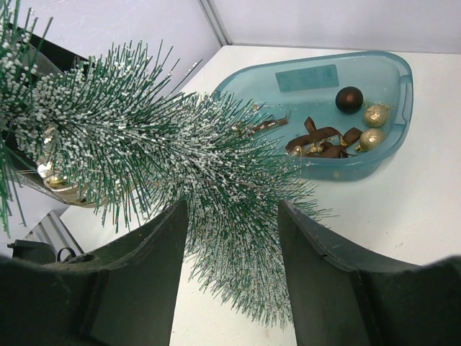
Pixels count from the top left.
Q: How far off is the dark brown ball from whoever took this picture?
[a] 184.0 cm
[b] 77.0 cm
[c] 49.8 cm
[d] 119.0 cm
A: c
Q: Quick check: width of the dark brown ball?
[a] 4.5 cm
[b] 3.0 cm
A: a
